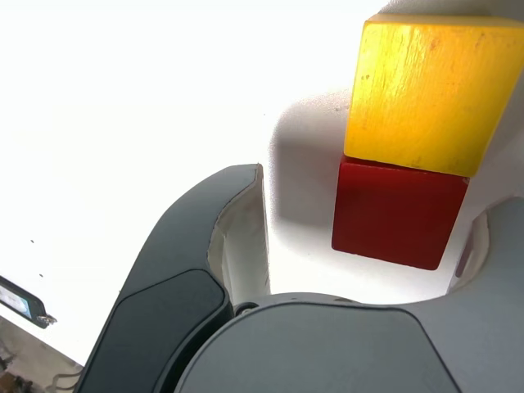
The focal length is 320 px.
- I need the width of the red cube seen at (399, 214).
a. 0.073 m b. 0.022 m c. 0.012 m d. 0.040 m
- d.
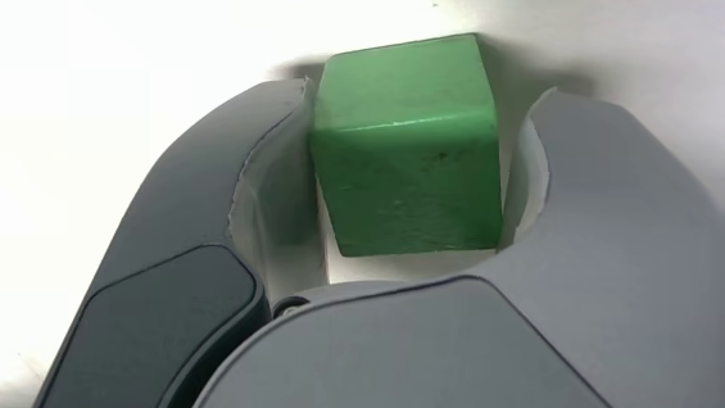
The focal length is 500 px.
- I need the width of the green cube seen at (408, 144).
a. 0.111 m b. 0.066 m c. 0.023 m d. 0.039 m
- d.
